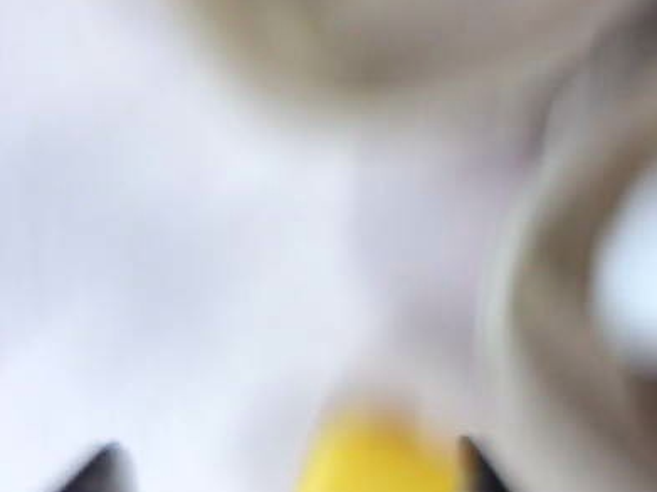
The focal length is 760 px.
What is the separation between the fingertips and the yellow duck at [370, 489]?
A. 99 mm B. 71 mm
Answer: A
